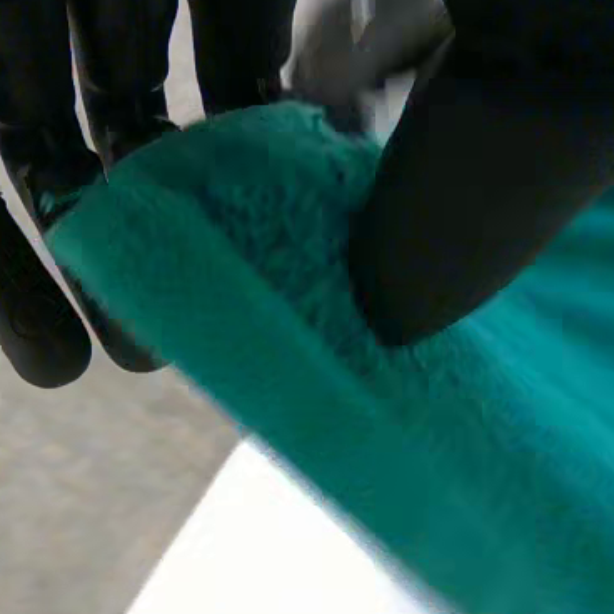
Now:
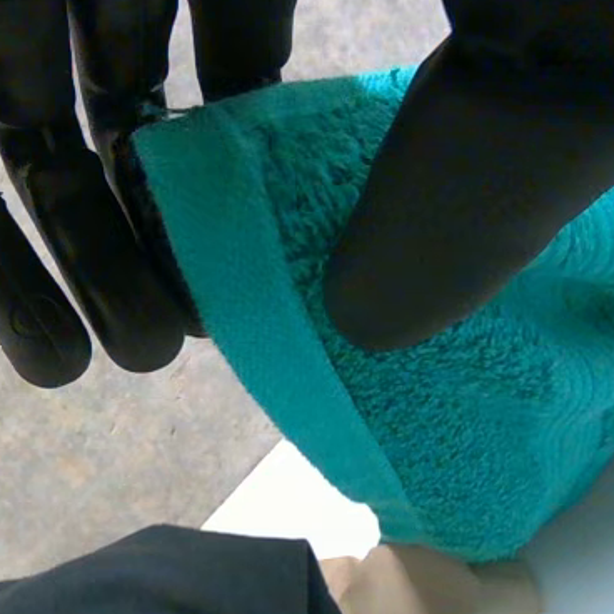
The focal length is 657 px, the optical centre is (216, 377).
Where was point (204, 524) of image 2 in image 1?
out of view
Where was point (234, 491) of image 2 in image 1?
out of view
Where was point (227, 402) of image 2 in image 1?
[94, 542]
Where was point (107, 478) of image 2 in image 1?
out of view
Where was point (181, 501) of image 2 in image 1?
out of view
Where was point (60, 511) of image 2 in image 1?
out of view
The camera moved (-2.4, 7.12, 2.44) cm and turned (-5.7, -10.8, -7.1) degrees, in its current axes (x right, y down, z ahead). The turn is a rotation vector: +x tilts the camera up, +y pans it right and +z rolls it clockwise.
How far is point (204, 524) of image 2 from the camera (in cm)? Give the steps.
Match in image 1: out of view, so can't triangulate
Estimated depth: about 72.5 cm
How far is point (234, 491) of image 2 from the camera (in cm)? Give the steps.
Match in image 1: out of view, so can't triangulate
Estimated depth: about 73.4 cm
